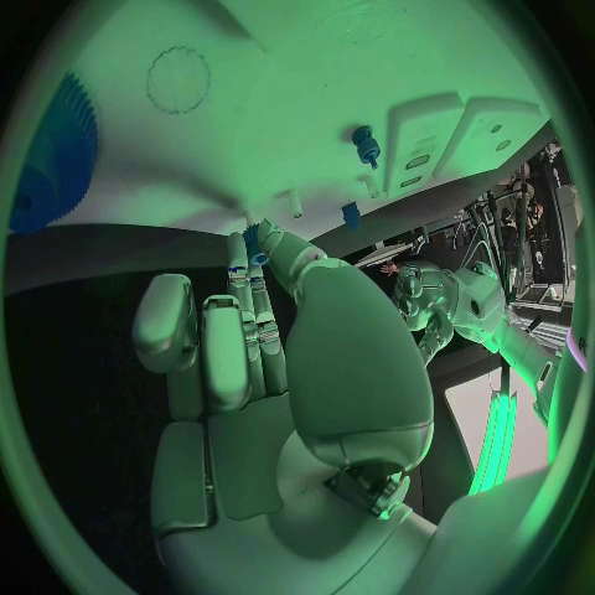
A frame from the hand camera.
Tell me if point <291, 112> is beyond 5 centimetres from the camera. Yes.
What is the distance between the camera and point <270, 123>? Depth: 6.4 centimetres.
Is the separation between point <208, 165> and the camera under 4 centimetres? No.
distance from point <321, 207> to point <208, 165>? Roughly 12.7 centimetres.
